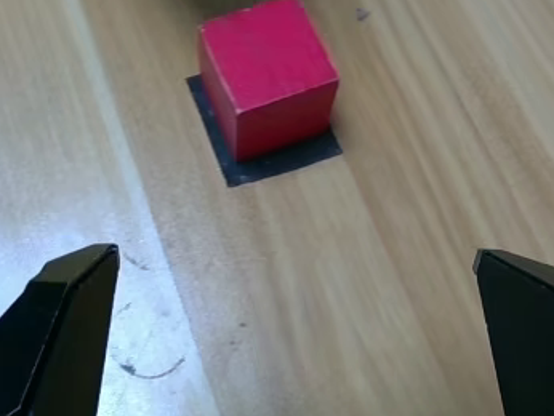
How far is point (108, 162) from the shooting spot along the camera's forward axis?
0.25 meters

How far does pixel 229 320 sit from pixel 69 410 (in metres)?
0.14

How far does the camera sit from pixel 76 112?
260mm

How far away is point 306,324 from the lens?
0.23 metres

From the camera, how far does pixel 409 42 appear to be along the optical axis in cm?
28.6

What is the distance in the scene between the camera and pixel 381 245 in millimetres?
248

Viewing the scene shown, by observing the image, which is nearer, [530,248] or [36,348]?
[36,348]

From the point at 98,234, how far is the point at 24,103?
2.67 inches

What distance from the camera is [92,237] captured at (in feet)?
0.79

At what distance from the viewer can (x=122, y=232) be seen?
241 mm

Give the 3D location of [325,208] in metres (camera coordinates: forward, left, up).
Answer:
(0.252, -0.019, 0.000)

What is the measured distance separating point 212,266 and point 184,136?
0.06 m

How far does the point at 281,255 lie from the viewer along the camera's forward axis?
24.3 cm

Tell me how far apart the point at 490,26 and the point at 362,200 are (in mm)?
107

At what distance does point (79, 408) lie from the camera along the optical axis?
0.10 m

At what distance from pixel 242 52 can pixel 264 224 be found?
0.216 ft

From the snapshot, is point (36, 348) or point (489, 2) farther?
point (489, 2)

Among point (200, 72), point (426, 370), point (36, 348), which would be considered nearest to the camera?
point (36, 348)

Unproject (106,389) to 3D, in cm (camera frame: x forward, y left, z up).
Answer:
(21.8, 6.1, -6.5)

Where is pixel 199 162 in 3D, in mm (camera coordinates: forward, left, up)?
(255, 32, 18)

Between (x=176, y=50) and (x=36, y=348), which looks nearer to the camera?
(x=36, y=348)

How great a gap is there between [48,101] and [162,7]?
0.221 ft

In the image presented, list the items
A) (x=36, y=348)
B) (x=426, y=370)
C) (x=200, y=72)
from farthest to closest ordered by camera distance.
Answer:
(x=200, y=72), (x=426, y=370), (x=36, y=348)
